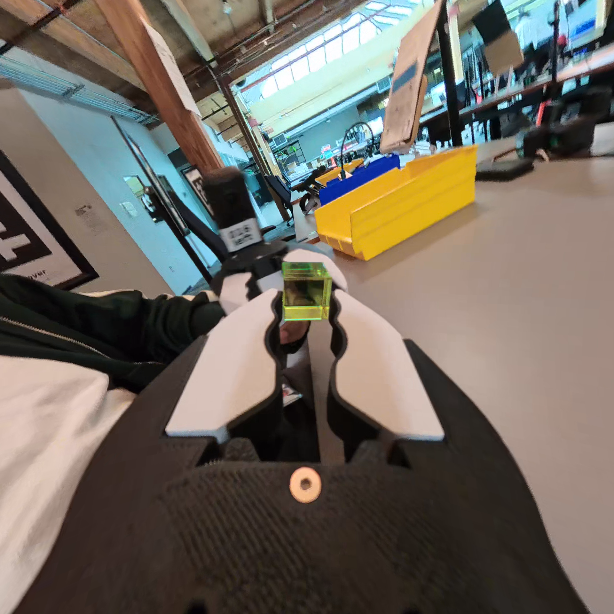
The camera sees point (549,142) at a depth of 57 centimetres.
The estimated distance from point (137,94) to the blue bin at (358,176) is 593 centimetres.
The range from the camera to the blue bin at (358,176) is 86 centimetres.
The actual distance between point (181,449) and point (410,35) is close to 165 centimetres.
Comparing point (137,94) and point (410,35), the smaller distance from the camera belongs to point (410,35).
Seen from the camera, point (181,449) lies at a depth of 6 centimetres.
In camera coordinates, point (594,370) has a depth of 19 centimetres.
